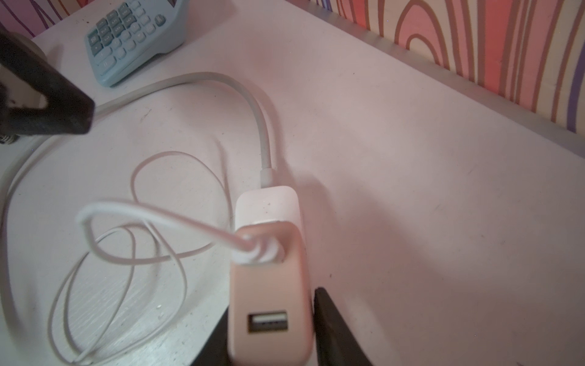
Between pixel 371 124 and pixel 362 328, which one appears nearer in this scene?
pixel 362 328

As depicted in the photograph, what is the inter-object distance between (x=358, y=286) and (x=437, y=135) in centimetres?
12.0

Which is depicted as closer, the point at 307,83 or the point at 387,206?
the point at 387,206

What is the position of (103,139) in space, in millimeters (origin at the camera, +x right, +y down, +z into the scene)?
(-185, -41, 210)

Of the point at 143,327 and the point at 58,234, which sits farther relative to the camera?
the point at 58,234

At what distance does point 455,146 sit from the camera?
0.149 m

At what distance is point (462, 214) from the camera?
0.427ft

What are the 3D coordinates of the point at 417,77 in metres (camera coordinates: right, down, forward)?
(0.119, -0.086, 0.179)

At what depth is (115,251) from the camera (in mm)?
159

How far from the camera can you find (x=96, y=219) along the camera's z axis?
6.83 inches

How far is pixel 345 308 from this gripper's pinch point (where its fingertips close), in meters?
0.048

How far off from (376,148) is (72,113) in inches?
6.94

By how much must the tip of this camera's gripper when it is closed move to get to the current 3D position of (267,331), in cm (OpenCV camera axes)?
(-0.5, -0.7, -3.0)

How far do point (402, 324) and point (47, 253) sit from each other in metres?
0.267

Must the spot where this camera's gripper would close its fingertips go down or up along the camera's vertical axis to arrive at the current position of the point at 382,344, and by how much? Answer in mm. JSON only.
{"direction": "down", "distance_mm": 31}

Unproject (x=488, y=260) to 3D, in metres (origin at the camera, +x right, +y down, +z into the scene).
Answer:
(0.120, 0.042, 0.118)

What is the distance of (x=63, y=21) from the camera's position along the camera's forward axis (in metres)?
0.341

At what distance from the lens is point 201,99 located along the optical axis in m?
0.210

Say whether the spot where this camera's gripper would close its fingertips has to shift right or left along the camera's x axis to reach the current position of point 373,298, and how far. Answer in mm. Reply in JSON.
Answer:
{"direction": "right", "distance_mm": 53}

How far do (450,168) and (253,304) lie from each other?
0.510ft

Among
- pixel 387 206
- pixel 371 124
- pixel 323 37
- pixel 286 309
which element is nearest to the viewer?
pixel 286 309

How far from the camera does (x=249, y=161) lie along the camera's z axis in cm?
17.1

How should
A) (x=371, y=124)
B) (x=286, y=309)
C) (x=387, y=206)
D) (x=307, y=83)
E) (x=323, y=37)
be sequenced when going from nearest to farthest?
1. (x=286, y=309)
2. (x=387, y=206)
3. (x=371, y=124)
4. (x=307, y=83)
5. (x=323, y=37)

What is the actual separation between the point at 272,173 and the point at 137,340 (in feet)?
0.446

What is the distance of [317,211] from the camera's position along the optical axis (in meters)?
0.146

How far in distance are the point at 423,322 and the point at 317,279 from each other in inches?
2.35

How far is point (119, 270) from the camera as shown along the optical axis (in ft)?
0.499
